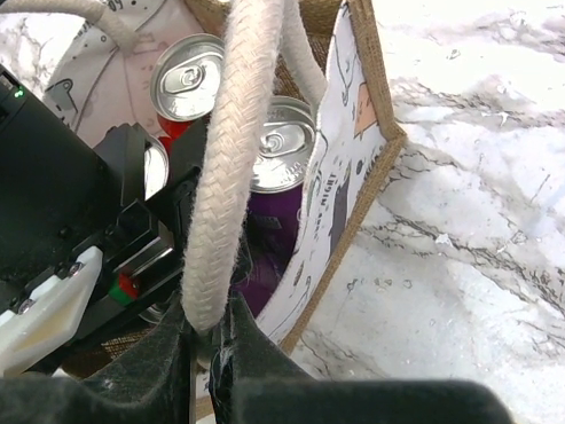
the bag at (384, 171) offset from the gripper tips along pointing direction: 155 mm
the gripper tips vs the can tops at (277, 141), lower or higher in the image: Lower
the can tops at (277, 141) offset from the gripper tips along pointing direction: 102 mm
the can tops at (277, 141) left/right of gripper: Right
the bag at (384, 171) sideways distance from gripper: Right 116 mm
